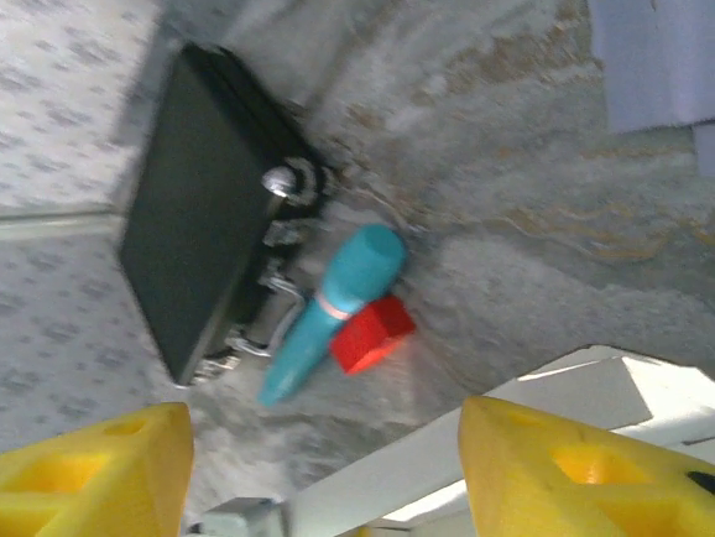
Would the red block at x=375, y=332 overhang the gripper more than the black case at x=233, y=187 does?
no

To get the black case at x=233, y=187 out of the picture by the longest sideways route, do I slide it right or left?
right

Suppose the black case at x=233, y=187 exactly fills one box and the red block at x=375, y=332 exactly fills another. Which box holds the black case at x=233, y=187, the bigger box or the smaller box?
the bigger box

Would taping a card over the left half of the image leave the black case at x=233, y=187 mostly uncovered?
no

